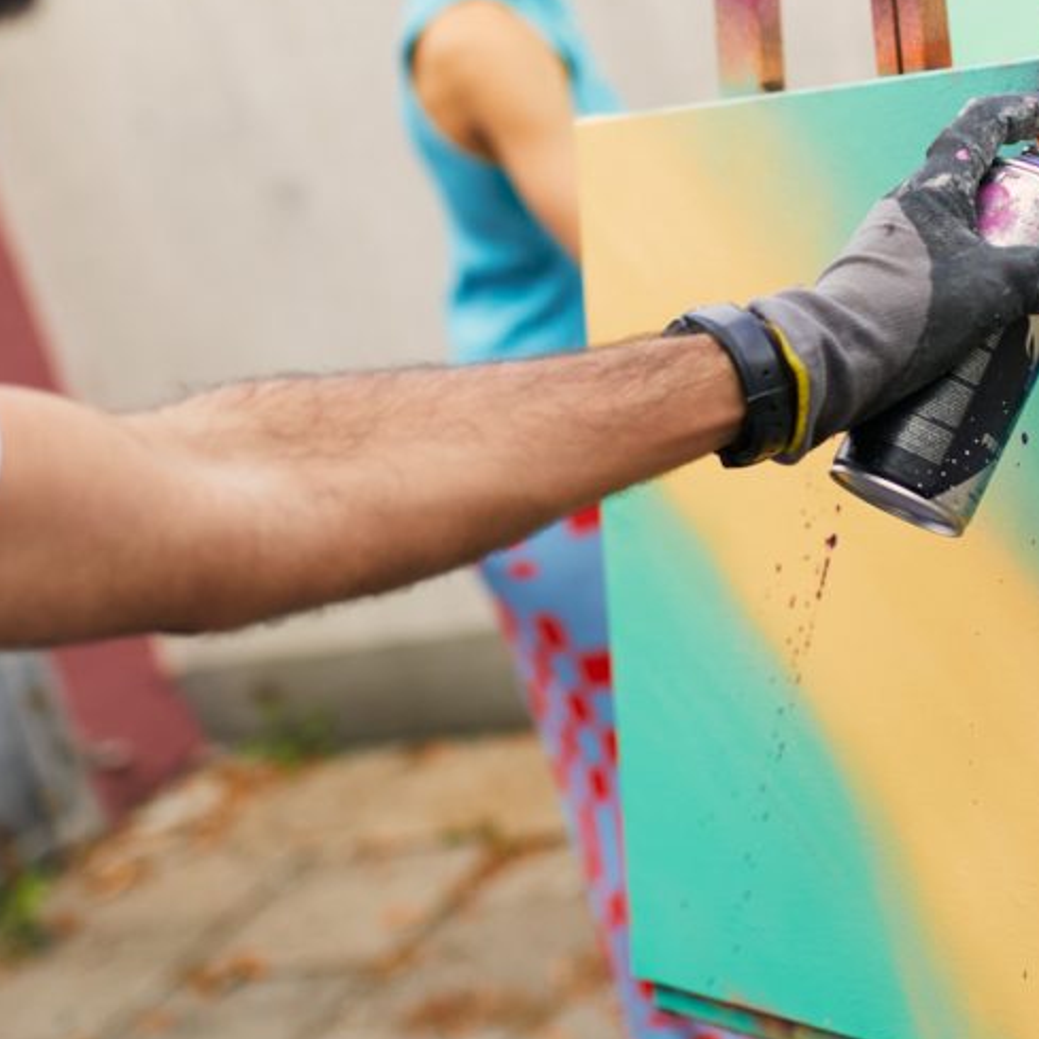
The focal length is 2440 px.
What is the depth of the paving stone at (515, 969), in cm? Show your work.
Endpoints: (393, 983), (610, 963)
Real span ≈ 33.5 cm
Span in the image = √((610 - 393)² + (983 - 963)²) = 218 px
Distance = focal length × real span / span in the image = 2440 × 33.5 / 218 = 375.0 cm
